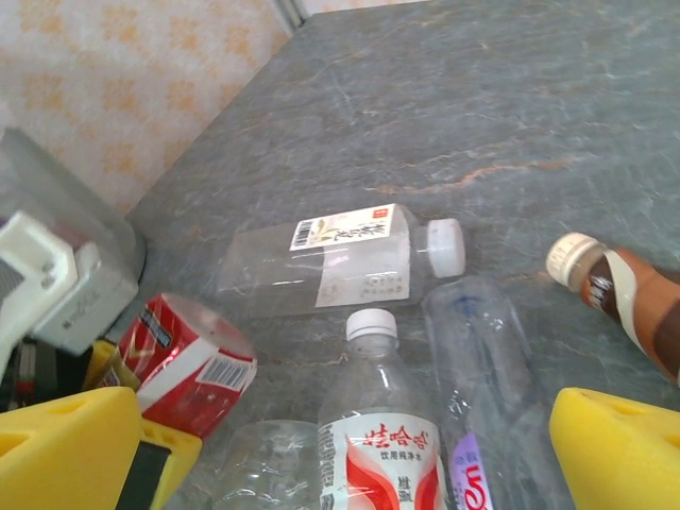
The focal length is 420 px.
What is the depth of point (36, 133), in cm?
55.9
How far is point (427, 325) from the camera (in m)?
0.246
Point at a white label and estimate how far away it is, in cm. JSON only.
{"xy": [380, 462], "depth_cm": 19.0}
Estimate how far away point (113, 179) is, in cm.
64.4
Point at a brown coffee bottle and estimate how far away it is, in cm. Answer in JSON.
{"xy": [639, 294], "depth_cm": 20.6}
